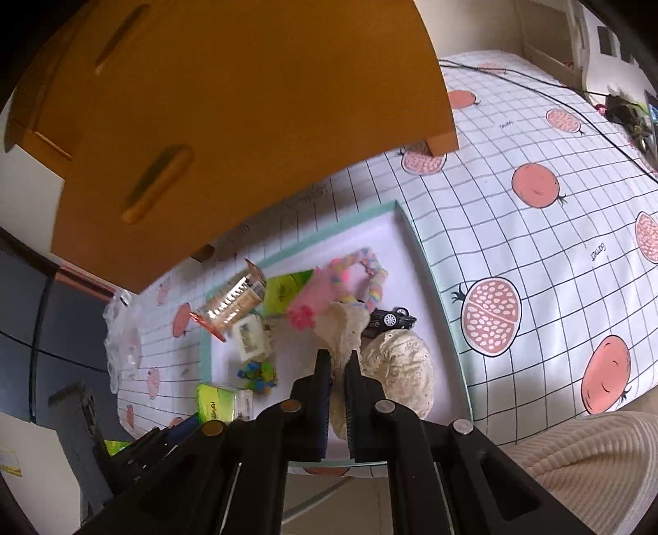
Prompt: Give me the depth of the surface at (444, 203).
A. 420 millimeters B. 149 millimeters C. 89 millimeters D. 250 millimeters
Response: D

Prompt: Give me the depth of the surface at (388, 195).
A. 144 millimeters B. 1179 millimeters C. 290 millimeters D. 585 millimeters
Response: C

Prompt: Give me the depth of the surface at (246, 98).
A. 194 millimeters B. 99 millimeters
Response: B

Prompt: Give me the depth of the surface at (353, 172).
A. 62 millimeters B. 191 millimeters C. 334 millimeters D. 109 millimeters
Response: C

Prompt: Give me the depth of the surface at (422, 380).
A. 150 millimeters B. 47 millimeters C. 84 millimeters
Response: A

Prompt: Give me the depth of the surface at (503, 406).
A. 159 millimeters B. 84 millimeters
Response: A

